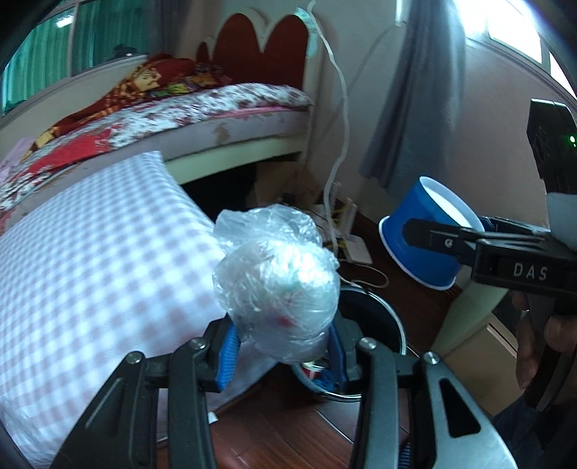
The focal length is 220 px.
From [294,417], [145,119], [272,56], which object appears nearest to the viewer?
[294,417]

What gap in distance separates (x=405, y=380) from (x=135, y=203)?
36.8 centimetres

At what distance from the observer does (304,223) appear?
120 millimetres

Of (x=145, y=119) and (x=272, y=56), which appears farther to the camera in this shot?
(x=272, y=56)

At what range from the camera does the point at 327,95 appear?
0.784 m

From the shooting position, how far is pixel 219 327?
89 millimetres

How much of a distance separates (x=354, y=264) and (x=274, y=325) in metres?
0.783

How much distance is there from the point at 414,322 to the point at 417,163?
529 millimetres

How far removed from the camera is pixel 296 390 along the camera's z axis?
484 millimetres

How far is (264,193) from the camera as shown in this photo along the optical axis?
39.66 inches

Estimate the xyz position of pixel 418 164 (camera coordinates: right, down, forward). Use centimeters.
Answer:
(37.8, -22.6, 49.9)

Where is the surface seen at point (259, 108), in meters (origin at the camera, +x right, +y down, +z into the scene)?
(-0.084, -0.510, 0.702)

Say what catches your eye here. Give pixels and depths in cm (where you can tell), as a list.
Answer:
- crumpled clear plastic bag (276, 278)
- dark round trash bin (375, 318): 44.5 cm
- cup (411, 207): 13.5 cm
- pink-checked mattress (90, 260)

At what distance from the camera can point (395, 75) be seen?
426 mm

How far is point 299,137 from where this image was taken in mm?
905

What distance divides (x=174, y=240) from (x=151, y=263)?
3.9 centimetres

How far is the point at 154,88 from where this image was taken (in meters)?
0.903

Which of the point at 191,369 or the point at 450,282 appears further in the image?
the point at 450,282
